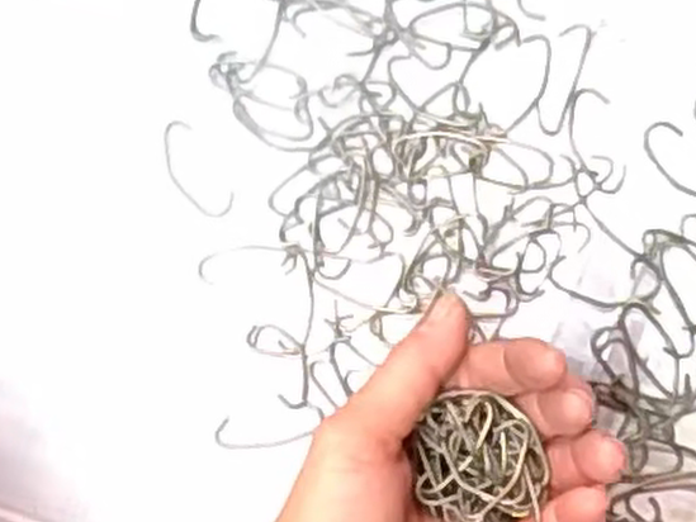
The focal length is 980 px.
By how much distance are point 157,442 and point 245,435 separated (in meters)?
0.03

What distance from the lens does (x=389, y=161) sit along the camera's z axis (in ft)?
1.14

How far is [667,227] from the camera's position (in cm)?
33.0

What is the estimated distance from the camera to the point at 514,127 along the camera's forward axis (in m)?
0.34

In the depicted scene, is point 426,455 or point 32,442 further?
point 32,442

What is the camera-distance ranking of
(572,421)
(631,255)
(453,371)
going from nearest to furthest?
(572,421)
(453,371)
(631,255)

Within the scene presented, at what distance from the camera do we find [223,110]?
359 mm

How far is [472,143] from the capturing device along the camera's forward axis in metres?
0.34

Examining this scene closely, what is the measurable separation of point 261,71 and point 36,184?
0.312 feet

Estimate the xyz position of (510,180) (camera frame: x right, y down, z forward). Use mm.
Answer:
(57, -28, 339)

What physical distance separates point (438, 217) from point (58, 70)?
150mm

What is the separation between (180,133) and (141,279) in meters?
0.06

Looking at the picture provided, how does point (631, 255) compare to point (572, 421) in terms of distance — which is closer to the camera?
point (572, 421)

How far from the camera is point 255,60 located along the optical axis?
356 millimetres

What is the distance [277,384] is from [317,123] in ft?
0.31

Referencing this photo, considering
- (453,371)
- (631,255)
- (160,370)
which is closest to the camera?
(453,371)

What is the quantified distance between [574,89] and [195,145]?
0.450 ft

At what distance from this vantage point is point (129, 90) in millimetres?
365

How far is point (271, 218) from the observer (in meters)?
0.35

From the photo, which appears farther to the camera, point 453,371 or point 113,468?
point 113,468

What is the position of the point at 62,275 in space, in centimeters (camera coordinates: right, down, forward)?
(-10.5, 0.5, 36.9)

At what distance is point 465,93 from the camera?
341mm

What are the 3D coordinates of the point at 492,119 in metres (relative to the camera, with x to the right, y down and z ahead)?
(0.050, -0.049, 0.339)
